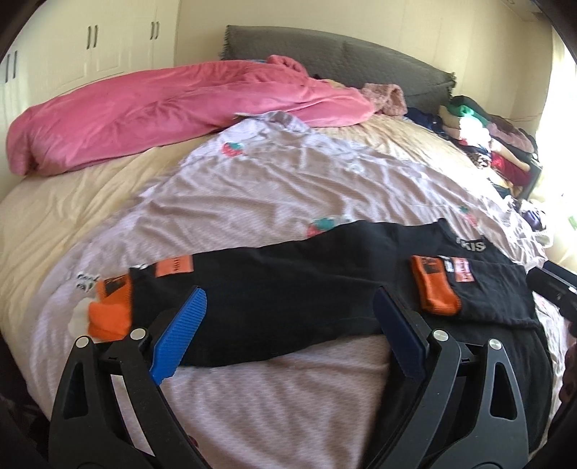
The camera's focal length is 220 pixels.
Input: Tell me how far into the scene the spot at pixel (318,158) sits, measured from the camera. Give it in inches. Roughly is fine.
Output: 17 inches.
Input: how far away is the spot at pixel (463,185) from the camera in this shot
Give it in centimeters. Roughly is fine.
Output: 62 centimeters.
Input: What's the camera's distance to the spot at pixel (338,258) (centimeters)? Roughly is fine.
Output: 25 centimeters.
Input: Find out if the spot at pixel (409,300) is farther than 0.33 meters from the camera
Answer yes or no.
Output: No.
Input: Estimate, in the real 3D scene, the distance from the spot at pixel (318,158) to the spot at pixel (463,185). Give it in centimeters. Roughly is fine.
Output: 61 centimeters.
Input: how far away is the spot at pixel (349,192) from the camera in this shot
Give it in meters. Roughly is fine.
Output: 0.37 meters.
